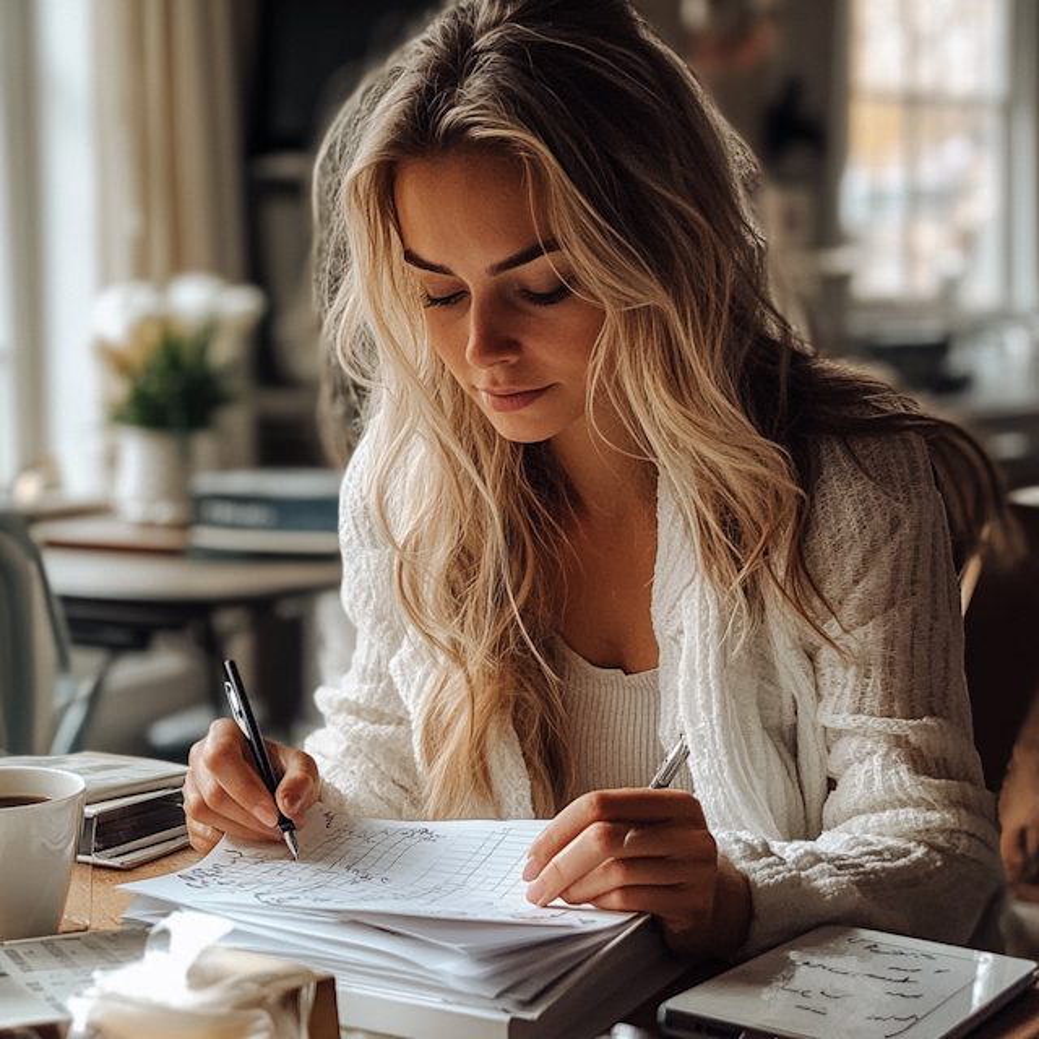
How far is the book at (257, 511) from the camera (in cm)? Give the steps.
Endpoints: (194, 509), (337, 512)
Physical size ≈ 24.6 cm
Size in pixels = √((337 − 194)² + (512 − 509)²) = 143 px
Focal length ≈ 1410 px
Distance from the camera = focal length × physical size / size in pixels = 1410 × 24.6 / 143 = 242.6 cm
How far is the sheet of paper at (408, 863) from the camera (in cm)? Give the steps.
Endpoints: (138, 881), (627, 919)
Physical size ≈ 28.9 cm
Size in pixels = √((627 − 138)² + (919 − 881)²) = 490 px
Distance from the camera = focal length × physical size / size in pixels = 1410 × 28.9 / 490 = 83.2 cm
